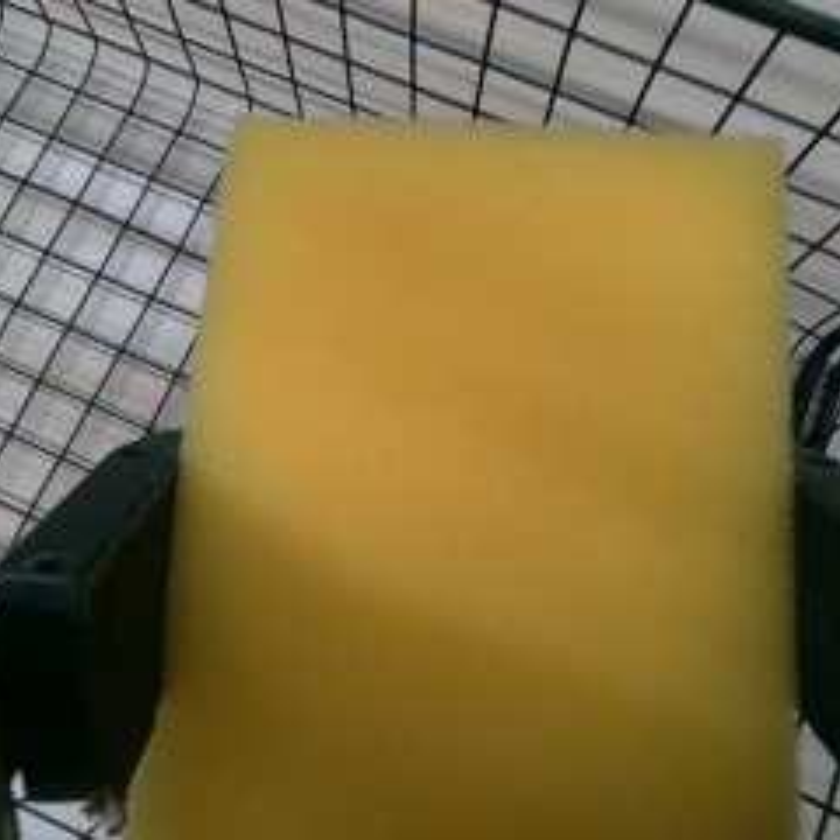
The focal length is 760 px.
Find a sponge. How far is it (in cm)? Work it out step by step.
Position in the image: (488, 474)
Edges: (180, 479), (789, 479)
Size in pixels = 789 - 180 = 609 px
Actual size ≈ 6.7 cm
Depth = focal length * actual size / size in pixels = 760 * 6.7 / 609 = 8.4 cm
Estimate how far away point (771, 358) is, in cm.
8.4
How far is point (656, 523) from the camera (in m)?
0.081
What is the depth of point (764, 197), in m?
0.087
